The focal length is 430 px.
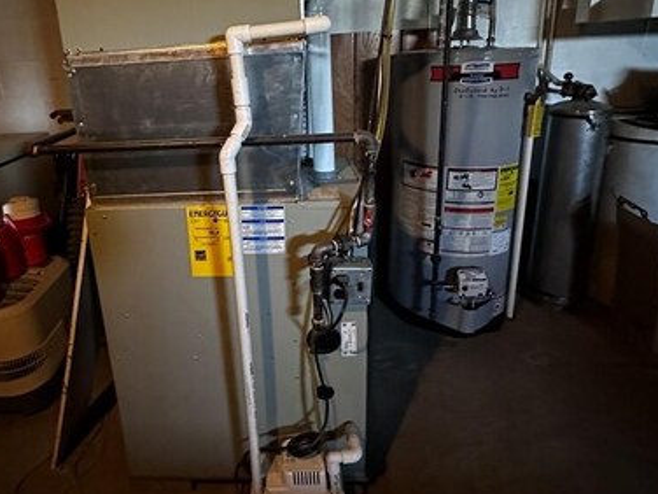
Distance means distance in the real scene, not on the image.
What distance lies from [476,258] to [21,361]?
186 centimetres

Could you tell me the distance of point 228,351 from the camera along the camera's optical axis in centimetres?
123

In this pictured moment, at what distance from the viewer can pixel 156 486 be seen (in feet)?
4.66

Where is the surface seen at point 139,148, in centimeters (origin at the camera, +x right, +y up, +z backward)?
(-44, 23, -91)

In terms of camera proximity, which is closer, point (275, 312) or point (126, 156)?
point (126, 156)

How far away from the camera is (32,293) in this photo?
1.44 metres

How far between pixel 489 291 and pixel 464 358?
31 centimetres

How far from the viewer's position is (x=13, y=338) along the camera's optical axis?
1386 mm

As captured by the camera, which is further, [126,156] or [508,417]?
[508,417]

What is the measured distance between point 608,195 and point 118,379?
224 centimetres

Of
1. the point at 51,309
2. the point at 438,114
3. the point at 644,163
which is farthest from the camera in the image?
the point at 644,163

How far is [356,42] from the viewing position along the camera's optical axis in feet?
7.17

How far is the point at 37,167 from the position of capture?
77.3 inches

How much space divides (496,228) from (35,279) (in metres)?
1.89

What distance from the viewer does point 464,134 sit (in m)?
1.81

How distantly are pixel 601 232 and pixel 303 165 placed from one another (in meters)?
1.68

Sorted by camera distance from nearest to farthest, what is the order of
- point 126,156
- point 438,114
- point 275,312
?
point 126,156, point 275,312, point 438,114

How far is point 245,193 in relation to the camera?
1.06 m

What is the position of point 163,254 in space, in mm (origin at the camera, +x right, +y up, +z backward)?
(-442, -18, -1090)

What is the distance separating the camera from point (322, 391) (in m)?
1.29

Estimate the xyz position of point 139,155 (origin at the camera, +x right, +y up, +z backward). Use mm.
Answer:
(-482, 232, -998)

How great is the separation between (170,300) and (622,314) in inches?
80.4

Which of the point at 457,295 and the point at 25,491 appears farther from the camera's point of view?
the point at 457,295
